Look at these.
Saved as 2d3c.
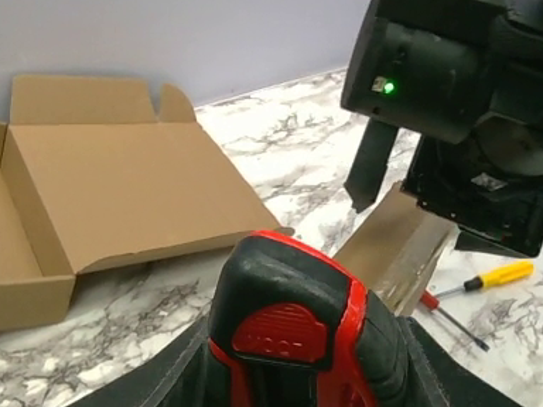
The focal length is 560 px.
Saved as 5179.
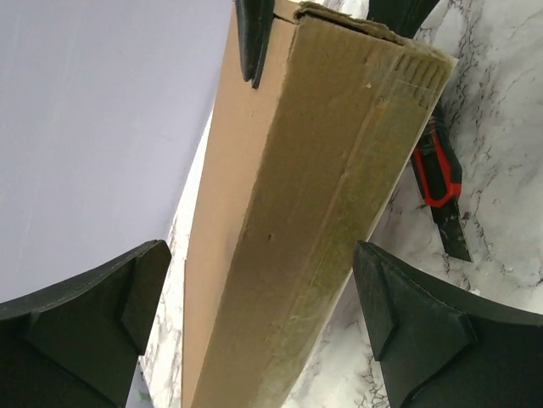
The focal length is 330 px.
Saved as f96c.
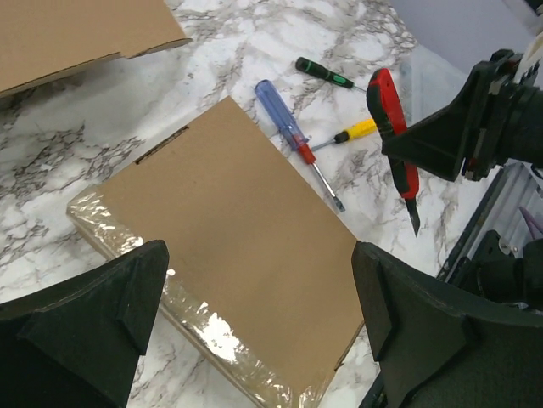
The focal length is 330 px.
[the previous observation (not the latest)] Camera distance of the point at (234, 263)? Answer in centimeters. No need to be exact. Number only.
15

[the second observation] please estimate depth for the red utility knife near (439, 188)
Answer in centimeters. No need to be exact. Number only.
26

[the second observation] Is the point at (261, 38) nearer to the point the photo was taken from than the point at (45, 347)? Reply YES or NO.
NO

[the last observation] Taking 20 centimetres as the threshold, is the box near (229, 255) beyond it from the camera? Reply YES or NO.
YES

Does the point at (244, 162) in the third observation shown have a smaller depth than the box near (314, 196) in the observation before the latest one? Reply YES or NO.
NO

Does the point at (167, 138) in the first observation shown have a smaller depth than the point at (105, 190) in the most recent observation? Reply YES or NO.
NO

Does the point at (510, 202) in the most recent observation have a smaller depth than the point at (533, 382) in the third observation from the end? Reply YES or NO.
NO

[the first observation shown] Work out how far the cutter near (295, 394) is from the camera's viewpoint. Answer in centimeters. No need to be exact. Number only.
11

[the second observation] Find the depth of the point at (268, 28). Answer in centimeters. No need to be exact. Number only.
13

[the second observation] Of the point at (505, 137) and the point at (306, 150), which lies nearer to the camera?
point at (306, 150)

